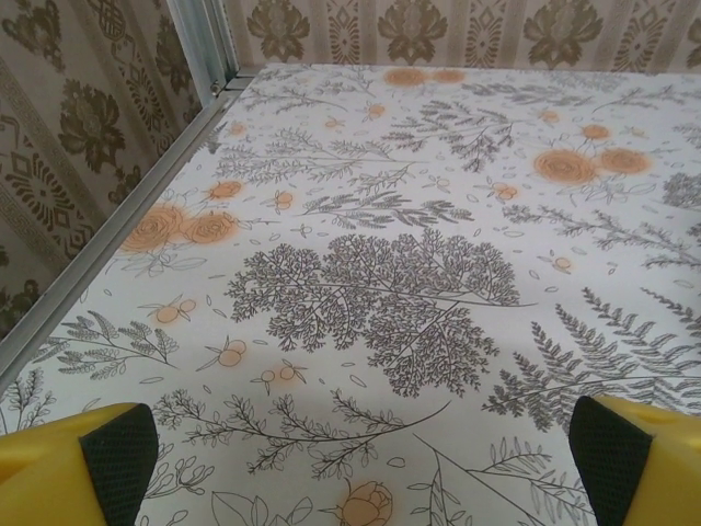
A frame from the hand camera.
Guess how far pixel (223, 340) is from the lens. 21.4 cm
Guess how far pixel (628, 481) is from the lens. 7.6 cm
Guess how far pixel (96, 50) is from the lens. 33.6 cm
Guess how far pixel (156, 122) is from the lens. 41.2 cm
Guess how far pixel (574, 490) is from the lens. 15.8 cm
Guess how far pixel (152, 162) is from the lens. 41.3 cm
